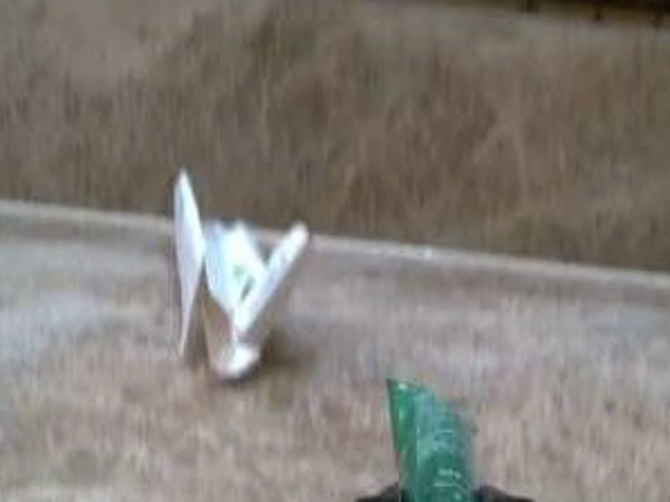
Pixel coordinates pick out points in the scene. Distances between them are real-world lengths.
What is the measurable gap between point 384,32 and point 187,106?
13.5 centimetres

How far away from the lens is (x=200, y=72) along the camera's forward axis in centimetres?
49.1

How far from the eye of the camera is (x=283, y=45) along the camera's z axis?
480 millimetres

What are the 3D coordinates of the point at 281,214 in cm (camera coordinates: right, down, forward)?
(-3.5, -1.8, 50.4)

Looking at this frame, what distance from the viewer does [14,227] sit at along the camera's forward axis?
491 millimetres

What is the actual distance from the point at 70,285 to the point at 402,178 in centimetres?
20.9

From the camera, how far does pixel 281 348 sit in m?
0.371

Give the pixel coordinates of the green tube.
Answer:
[431,456]

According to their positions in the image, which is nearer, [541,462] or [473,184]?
[541,462]

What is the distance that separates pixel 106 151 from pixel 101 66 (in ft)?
0.138

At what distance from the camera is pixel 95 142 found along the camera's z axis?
0.510m

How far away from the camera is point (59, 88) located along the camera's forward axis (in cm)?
50.5

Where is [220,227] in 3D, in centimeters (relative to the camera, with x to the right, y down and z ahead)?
(-7.3, -1.1, 48.6)

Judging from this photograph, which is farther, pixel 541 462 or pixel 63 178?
pixel 63 178

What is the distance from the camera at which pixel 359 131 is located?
485 millimetres

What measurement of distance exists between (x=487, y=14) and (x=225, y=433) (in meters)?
0.267

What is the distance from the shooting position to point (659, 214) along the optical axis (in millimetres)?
471

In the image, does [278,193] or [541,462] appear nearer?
[541,462]
